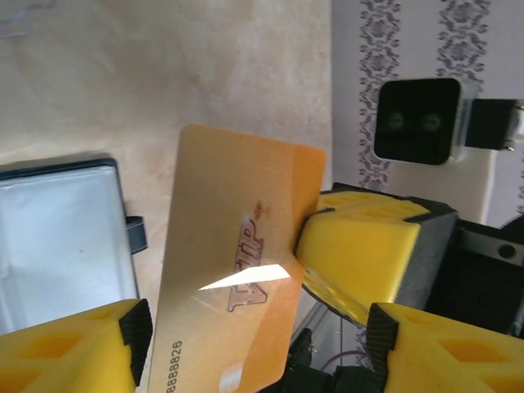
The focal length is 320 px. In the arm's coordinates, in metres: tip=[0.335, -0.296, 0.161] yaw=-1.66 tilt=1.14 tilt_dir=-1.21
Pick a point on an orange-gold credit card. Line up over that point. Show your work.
Orange-gold credit card: pixel (246, 190)
Where the gripper would land: (243, 313)
Gap right in the picture: about -0.007 m
Gap up in the picture: about 0.037 m
Picture right, in the arm's axes = (cos(yaw), sin(yaw)) = (cos(-1.66), sin(-1.66)) = (-0.089, -0.996)
Picture up, in the arm's axes = (-sin(yaw), cos(yaw)) = (0.996, -0.089)
Move = gap right * picture right + gap up * picture up = -0.007 * (-0.089, -0.996) + 0.037 * (0.996, -0.089) = (0.037, 0.004) m
Target = tip + move = (0.335, -0.296) + (0.037, 0.004) = (0.372, -0.292) m
Distance to move = sqrt(0.037^2 + 0.004^2) = 0.037 m
Lined up already (within 0.02 m)? 0.037 >= 0.02, so no
